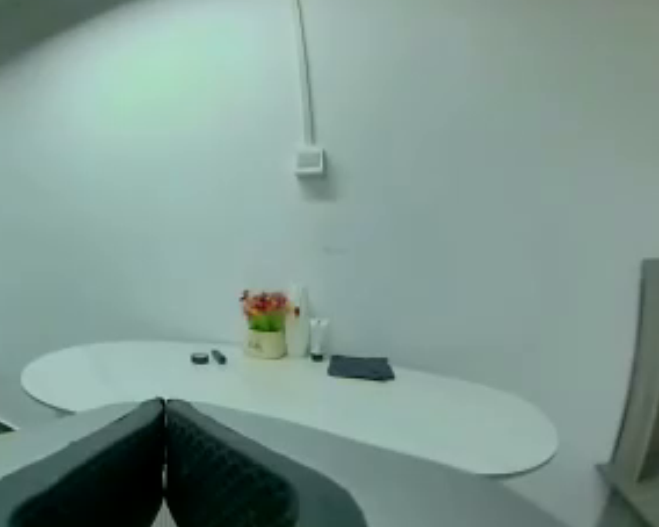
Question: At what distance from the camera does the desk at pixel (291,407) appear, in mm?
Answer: About 698 millimetres.

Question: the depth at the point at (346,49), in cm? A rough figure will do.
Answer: The point at (346,49) sits about 106 centimetres away.

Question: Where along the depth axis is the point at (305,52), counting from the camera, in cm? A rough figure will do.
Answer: I'd say 107 centimetres.

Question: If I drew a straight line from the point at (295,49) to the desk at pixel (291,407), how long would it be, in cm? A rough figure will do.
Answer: Roughly 106 centimetres.

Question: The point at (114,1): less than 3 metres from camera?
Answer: yes

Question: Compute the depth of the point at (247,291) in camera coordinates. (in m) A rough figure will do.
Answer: The depth is 1.06 metres.

